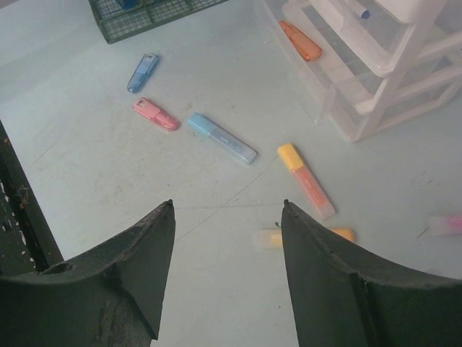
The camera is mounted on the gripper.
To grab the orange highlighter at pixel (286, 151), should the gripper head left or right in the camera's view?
Right.
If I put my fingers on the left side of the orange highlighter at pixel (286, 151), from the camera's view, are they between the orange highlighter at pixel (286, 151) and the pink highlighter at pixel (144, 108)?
Yes.
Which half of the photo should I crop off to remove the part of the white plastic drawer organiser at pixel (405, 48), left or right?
Right.
